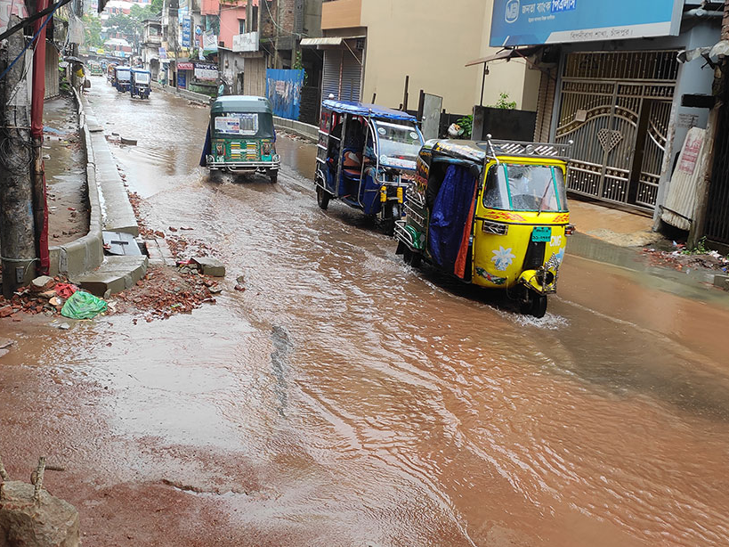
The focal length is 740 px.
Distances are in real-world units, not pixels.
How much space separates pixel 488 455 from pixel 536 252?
13.1ft

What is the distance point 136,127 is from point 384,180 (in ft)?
69.1

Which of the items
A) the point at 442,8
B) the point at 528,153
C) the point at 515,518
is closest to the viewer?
the point at 515,518

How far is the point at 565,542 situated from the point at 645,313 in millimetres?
5858

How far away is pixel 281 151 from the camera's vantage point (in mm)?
27687

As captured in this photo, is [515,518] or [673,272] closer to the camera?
[515,518]

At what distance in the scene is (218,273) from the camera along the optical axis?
995 cm

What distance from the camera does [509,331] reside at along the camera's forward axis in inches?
341

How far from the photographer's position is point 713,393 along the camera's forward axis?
7.07 meters

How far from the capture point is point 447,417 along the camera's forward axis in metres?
6.24

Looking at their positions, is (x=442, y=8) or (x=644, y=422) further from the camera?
(x=442, y=8)

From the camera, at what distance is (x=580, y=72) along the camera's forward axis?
17979 millimetres

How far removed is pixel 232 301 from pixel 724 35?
9.75m

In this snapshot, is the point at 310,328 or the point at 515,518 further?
the point at 310,328

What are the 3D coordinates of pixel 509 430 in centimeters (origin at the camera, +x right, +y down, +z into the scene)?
(120, 130, 605)

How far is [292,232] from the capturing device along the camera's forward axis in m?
13.7

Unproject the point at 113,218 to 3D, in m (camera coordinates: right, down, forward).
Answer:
(-4.04, -0.88, 12.00)

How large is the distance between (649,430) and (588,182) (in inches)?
476

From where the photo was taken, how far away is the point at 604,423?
20.5 ft

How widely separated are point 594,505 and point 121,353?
4429mm

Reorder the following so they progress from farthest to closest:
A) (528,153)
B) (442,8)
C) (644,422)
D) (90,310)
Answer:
(442,8)
(528,153)
(90,310)
(644,422)

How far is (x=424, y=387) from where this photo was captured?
22.5 feet

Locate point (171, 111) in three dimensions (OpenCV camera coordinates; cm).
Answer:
(-1140, -955, 4392)
